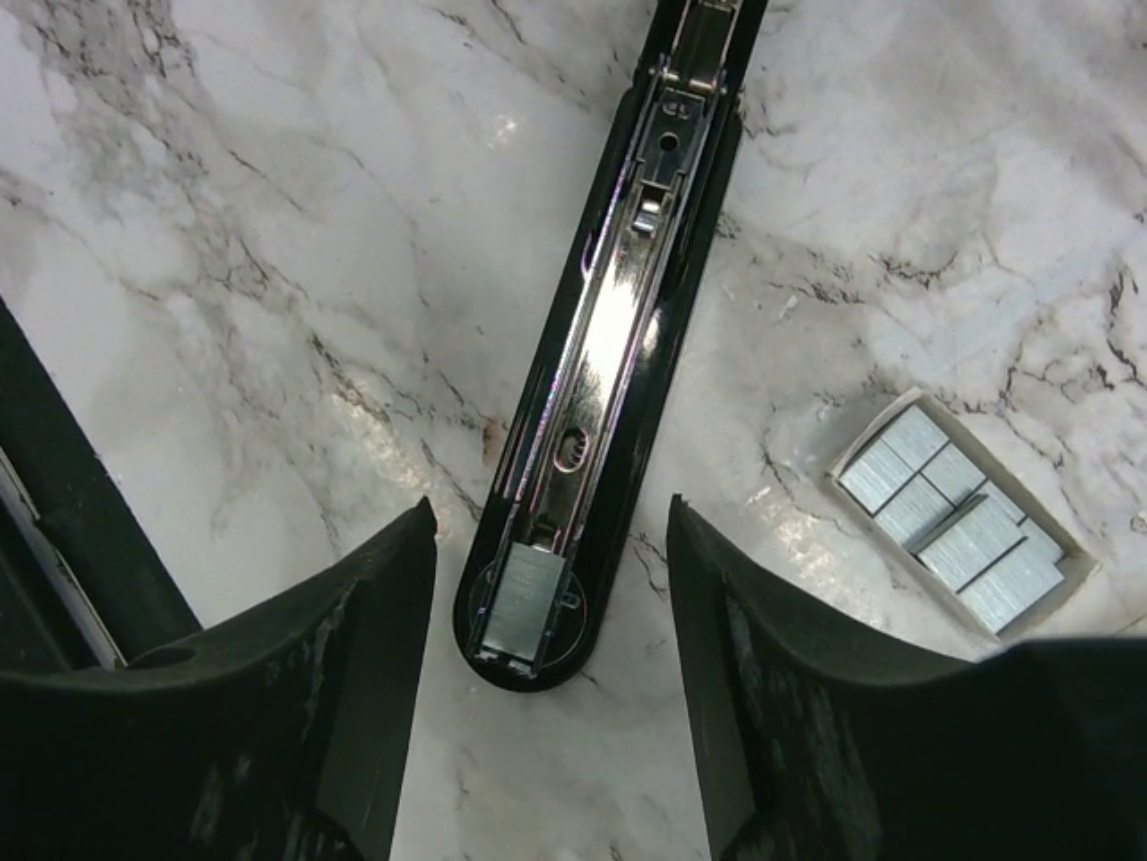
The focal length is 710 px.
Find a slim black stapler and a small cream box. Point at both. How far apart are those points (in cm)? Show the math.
Slim black stapler: pixel (601, 359), depth ≈ 15.5 cm
Small cream box: pixel (839, 474), depth ≈ 16.9 cm
Offset in the image plane ≈ 6.4 cm
Depth offset = 16.9 - 15.5 = 1.4 cm
Total distance = sqrt(offset in the image plane^2 + depth offset^2) = sqrt(6.4^2 + 1.4^2) = 6.6 cm
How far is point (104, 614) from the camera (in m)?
0.19
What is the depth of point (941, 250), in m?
0.18
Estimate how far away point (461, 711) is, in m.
0.18
